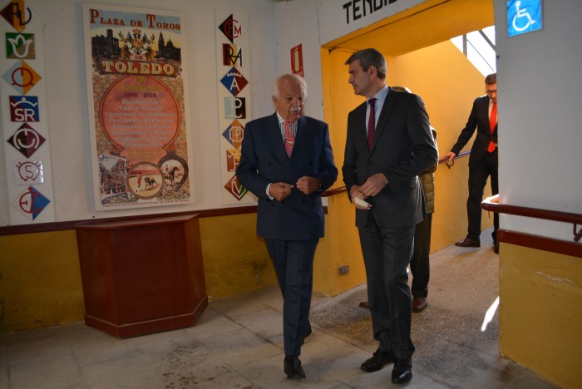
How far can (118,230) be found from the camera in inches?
146

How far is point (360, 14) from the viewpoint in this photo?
3791 millimetres

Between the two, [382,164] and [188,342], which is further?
[188,342]

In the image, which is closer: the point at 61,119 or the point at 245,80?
the point at 61,119

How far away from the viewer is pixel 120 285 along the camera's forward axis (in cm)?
372

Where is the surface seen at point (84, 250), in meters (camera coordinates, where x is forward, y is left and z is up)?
(4.01, 1.85, -0.50)

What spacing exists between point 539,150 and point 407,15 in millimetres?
1539

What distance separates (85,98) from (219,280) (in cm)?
219

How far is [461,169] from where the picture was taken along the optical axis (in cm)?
566

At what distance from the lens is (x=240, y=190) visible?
4793 millimetres

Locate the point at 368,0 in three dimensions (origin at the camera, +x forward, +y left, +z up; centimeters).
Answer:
(369, -64, 160)

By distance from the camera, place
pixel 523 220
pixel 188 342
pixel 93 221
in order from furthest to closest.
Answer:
pixel 93 221 → pixel 188 342 → pixel 523 220

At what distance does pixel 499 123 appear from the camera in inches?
108

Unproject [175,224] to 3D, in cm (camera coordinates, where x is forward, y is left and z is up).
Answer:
(387, 100, -26)

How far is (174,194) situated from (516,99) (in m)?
3.13

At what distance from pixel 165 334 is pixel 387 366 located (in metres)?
1.87

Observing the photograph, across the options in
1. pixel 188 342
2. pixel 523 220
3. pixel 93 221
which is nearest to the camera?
pixel 523 220

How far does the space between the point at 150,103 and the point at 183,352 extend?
7.67 ft

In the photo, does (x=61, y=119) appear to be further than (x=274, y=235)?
Yes

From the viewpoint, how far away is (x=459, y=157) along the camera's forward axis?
5.60 meters

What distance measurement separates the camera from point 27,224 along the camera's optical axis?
3924 mm

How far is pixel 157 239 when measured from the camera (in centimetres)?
381

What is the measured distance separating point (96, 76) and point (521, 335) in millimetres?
3969
